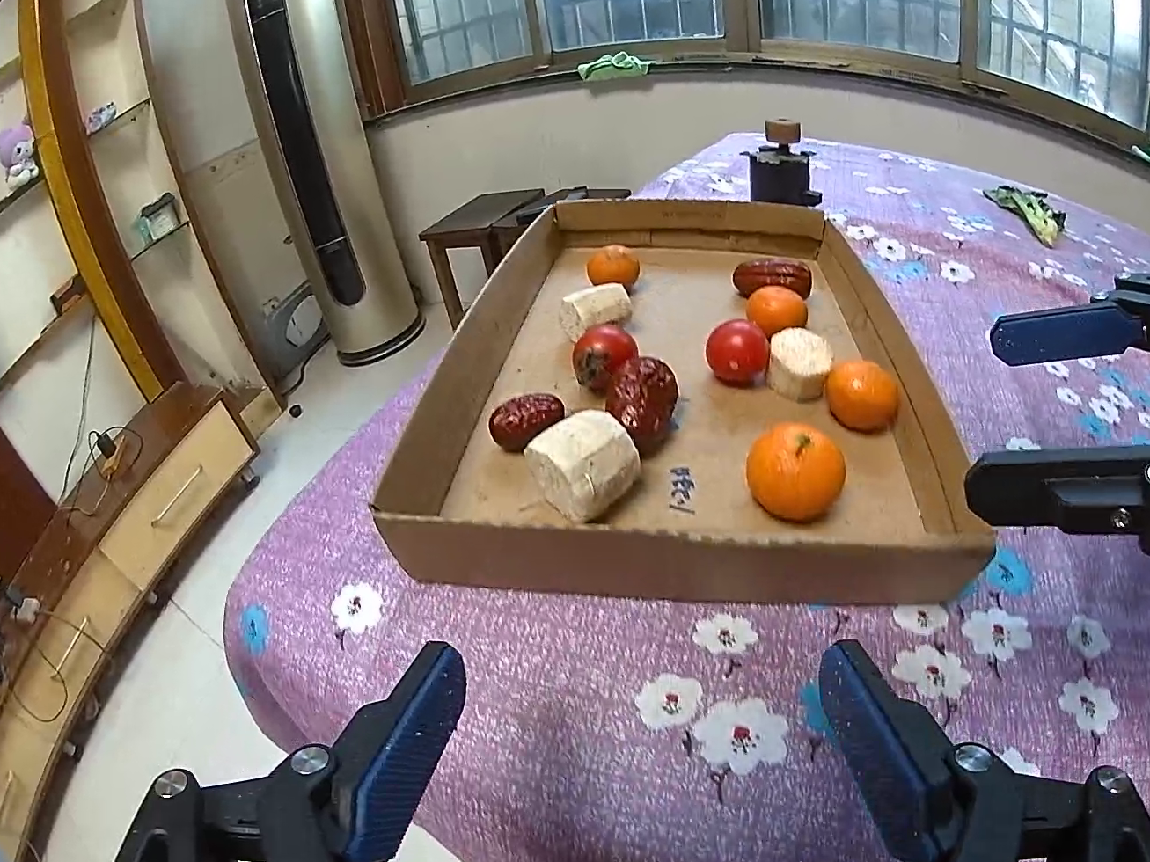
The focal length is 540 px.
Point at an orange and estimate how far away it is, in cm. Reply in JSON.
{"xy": [792, 463], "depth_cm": 17.8}
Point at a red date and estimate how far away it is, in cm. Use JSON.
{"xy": [528, 415], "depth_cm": 21.6}
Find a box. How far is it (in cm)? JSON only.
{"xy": [440, 526], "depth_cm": 15.5}
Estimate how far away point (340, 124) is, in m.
1.25
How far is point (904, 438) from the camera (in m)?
0.22
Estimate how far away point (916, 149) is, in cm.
105.0
